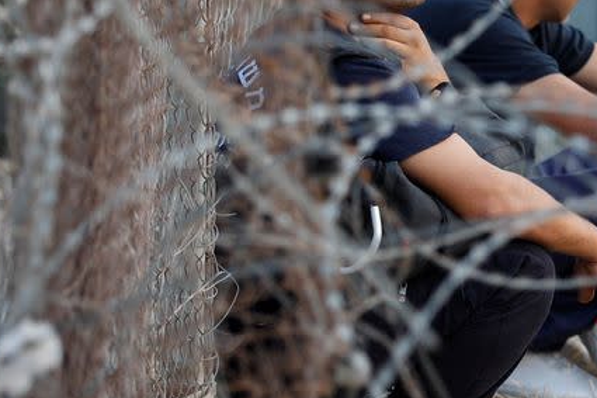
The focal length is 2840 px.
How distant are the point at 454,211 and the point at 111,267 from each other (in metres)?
1.94

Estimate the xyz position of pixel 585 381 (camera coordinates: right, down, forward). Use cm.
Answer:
(82, 52, 812)

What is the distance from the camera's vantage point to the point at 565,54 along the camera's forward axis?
881cm

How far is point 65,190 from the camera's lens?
403cm

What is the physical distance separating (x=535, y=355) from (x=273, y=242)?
15.3 feet

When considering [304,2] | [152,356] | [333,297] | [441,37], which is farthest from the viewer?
[441,37]

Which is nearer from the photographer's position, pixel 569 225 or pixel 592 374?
pixel 569 225

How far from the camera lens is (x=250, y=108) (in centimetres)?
522

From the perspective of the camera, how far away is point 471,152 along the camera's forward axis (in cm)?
601

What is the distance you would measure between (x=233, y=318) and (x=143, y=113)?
59.6 inches

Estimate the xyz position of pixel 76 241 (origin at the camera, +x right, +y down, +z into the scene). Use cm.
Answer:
(-29, 6, 376)

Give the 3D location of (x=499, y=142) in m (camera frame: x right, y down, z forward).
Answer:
(0.51, -0.14, 7.18)

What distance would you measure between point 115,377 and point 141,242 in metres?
0.35

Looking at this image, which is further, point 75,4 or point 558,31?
point 558,31

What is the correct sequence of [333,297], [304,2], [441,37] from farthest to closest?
[441,37], [304,2], [333,297]

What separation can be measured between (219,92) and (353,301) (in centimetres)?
51

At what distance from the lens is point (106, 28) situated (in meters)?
4.26

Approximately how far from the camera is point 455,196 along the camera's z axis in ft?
19.6

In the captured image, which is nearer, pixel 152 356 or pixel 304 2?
pixel 304 2

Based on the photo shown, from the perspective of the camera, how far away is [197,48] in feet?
17.3

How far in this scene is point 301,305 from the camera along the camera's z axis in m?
4.56

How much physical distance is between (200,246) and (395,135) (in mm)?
552

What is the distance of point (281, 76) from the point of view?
4476 millimetres
